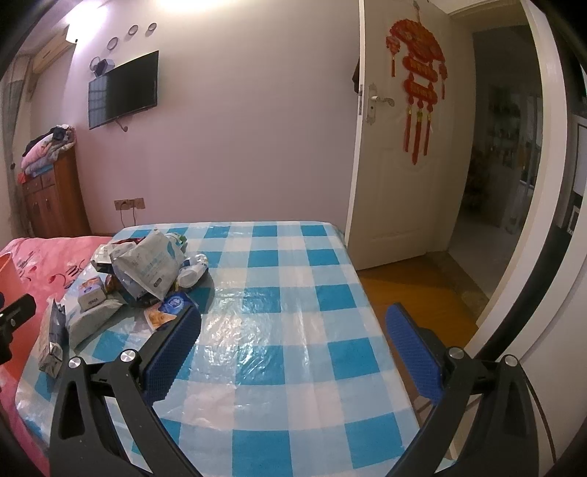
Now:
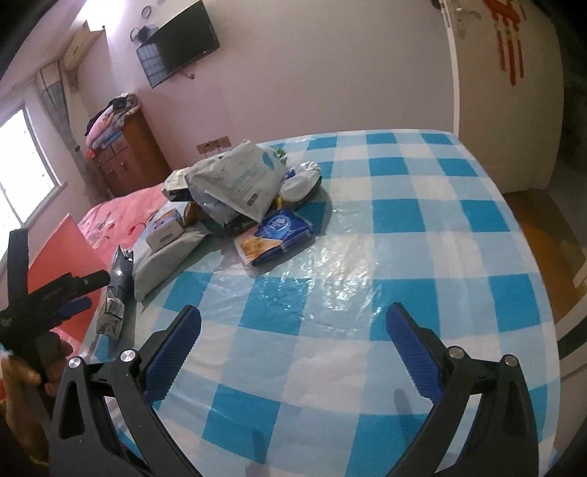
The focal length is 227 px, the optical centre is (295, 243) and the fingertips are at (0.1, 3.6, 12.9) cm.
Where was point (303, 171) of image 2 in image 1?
[194, 264]
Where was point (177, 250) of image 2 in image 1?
[102, 313]
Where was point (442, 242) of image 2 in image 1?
[293, 320]
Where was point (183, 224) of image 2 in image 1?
[105, 291]
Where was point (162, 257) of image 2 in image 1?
[91, 316]
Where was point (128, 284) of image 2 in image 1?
[64, 333]
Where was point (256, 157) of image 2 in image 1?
[162, 247]
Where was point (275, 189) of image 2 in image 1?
[174, 275]
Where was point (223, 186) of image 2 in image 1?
[137, 270]
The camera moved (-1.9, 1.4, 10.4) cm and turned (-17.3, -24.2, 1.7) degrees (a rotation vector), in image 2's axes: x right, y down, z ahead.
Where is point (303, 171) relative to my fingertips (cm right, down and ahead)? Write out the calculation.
Match in image 1: (194, 264)
Lens distortion: too large to triangulate
Estimated depth ≈ 25.4 cm
Right of the camera ≈ 0.9 cm
Down from the camera ≈ -8.3 cm
From the fingertips = (right, down, depth) - fingertips = (0.9, -8.3, 25.4) - (0.1, 3.6, 12.9) = (0.8, -11.9, 12.5) cm
Between the fingers? no
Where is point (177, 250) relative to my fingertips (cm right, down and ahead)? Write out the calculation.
Match in image 1: (102, 313)
Lens distortion: too large to triangulate
Estimated depth ≈ 25.8 cm
Right of the camera ≈ -14.8 cm
Down from the camera ≈ 0.8 cm
From the fingertips = (right, down, depth) - fingertips = (-14.8, 0.8, 25.8) - (0.1, 3.6, 12.9) = (-14.9, -2.8, 12.9) cm
Between the fingers? no
